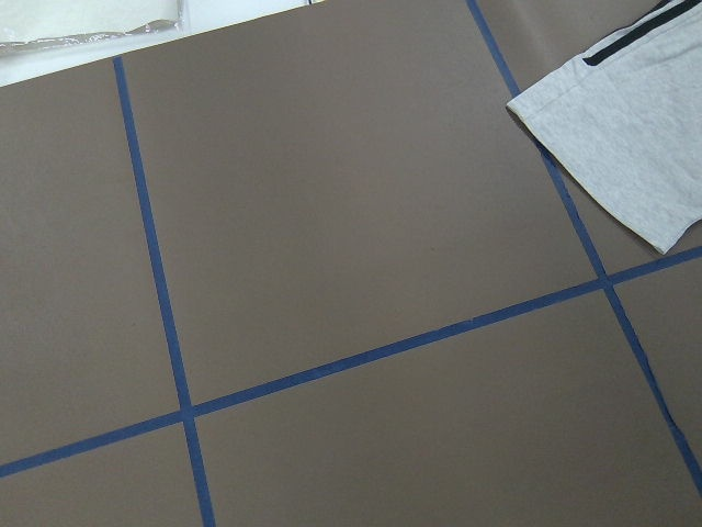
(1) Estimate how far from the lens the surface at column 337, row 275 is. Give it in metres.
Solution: 0.489
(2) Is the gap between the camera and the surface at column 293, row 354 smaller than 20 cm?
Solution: No
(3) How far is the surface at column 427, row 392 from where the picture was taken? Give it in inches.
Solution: 17.9
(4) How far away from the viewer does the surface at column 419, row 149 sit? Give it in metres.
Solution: 0.526
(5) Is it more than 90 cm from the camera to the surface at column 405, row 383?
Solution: No
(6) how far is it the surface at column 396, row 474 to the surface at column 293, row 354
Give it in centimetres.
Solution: 13.8
